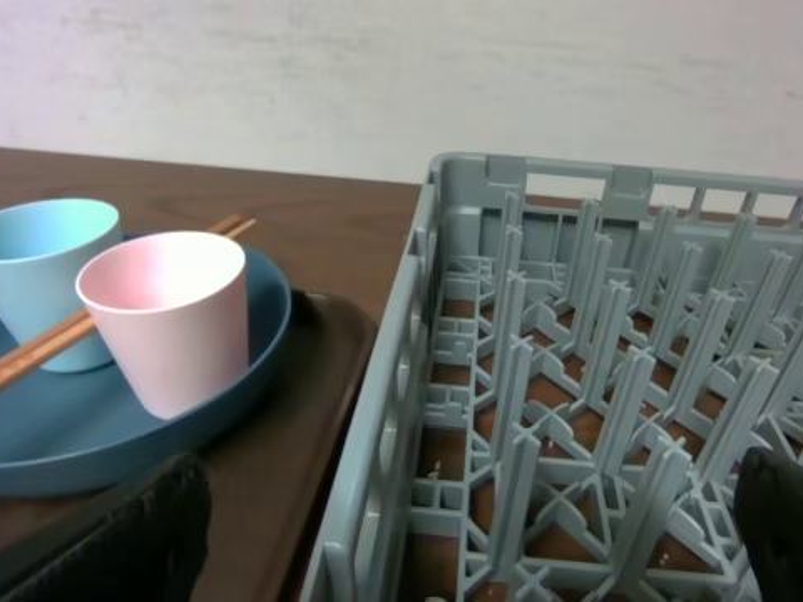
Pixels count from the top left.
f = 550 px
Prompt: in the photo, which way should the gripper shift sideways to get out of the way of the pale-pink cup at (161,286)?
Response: right

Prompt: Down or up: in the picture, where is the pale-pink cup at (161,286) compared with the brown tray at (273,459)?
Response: up

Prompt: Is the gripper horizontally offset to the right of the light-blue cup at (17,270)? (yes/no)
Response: yes

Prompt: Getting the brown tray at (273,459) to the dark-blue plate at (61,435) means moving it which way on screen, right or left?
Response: left

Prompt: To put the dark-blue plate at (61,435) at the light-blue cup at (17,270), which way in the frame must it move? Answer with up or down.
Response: up

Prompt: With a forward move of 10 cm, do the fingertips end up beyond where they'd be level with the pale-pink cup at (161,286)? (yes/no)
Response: no

